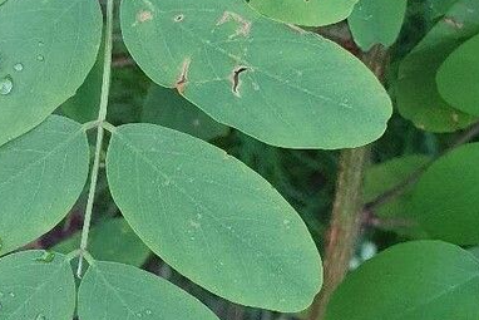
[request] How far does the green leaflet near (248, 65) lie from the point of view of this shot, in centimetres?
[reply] 21.2 cm
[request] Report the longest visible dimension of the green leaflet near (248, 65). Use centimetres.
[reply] 4.4 cm
